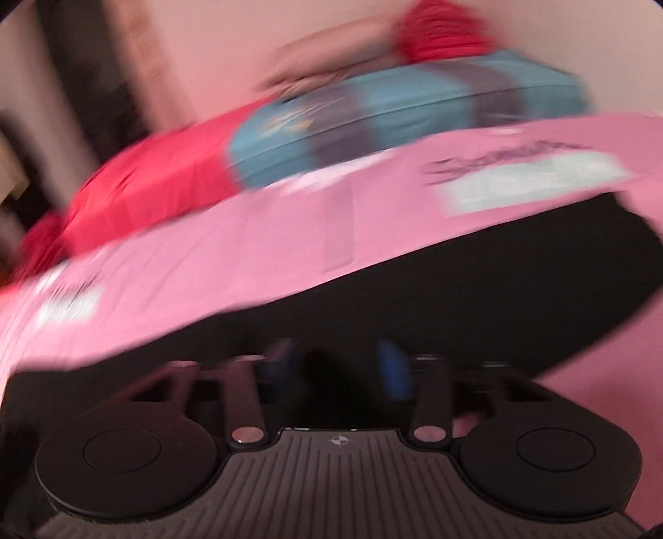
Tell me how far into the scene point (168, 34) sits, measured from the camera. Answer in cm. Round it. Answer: 94
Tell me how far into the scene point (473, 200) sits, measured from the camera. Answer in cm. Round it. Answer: 22
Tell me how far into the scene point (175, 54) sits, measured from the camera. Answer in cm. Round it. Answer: 102
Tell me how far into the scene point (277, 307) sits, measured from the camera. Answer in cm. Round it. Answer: 21
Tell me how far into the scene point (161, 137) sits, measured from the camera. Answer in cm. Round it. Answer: 113
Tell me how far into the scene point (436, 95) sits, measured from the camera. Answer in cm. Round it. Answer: 64
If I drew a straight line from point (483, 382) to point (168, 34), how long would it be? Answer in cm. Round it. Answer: 161
